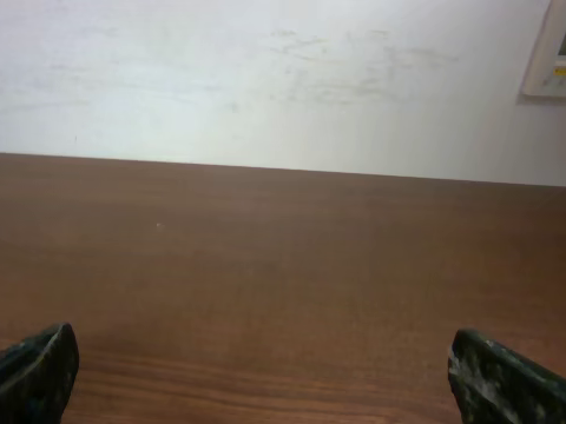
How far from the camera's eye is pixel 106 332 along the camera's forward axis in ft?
1.028

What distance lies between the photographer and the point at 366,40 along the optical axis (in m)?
0.533

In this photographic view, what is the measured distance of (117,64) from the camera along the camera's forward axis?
559 millimetres

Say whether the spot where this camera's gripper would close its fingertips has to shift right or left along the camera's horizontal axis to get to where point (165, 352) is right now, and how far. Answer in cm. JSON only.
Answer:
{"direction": "left", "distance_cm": 8.9}

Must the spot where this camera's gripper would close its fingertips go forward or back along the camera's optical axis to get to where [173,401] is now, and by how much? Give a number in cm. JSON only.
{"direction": "forward", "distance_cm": 17.0}

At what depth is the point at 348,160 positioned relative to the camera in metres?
0.620

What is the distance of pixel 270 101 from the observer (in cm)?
57.9

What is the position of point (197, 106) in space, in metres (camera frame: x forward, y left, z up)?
(0.586, 0.133, 0.163)

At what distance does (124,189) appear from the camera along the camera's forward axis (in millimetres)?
544

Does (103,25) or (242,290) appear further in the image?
(103,25)

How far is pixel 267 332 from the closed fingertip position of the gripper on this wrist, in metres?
0.241

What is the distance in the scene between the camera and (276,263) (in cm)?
41.2

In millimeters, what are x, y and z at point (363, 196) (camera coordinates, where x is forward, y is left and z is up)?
(564, -117, 23)

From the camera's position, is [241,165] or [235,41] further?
[241,165]

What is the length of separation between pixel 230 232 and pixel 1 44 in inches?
18.22

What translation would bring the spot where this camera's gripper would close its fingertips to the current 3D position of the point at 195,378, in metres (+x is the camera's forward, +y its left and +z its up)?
(0.187, 0.061, -0.090)

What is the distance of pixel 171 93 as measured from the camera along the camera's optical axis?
1.895 ft

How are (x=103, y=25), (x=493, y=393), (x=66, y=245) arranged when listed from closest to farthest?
1. (x=493, y=393)
2. (x=66, y=245)
3. (x=103, y=25)

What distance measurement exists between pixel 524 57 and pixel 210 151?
0.473 m

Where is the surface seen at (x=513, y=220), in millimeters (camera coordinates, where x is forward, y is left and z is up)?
(524, -309, -12)

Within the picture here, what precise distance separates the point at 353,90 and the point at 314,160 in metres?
0.124

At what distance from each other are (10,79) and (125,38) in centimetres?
20.7

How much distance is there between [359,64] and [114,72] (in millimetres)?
362

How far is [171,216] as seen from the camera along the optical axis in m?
0.485

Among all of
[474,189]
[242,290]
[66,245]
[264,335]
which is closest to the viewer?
[264,335]

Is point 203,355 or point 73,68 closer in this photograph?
point 203,355

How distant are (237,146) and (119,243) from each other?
0.261 m
